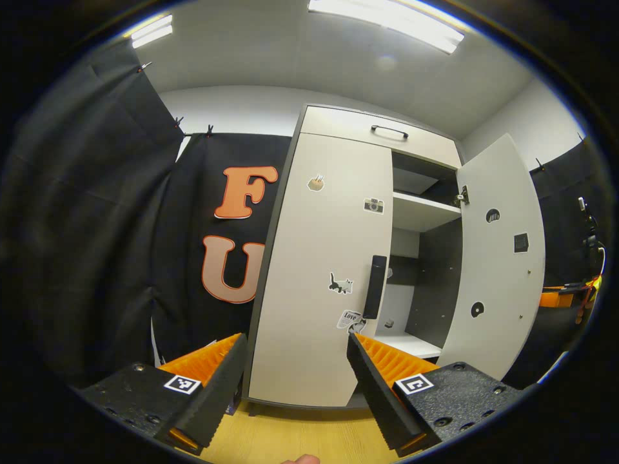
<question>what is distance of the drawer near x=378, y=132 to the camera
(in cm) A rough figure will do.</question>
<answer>The range from the camera to the drawer near x=378, y=132 is 52 cm.</answer>
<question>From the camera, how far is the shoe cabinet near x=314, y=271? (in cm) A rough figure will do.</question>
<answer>In camera coordinates, the shoe cabinet near x=314, y=271 has a depth of 41 cm.</answer>
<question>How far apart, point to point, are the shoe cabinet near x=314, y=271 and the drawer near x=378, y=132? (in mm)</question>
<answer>Between the shoe cabinet near x=314, y=271 and the drawer near x=378, y=132, the distance is 481 mm.</answer>
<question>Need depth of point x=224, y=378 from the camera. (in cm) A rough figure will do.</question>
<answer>Looking through the camera, point x=224, y=378 is about 8 cm away.</answer>
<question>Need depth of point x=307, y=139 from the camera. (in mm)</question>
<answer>The camera is separated from point x=307, y=139 by 503 mm.</answer>
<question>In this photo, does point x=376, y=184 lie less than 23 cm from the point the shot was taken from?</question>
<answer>Nope</answer>
